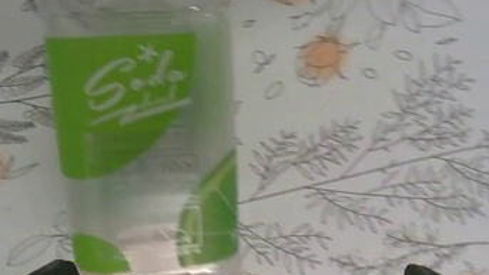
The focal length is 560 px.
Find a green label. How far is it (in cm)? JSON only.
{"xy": [120, 87], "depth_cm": 15.6}
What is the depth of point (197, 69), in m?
0.159
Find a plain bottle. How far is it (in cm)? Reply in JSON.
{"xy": [127, 173], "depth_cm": 16.4}
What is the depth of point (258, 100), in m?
0.222
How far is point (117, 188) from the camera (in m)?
0.165
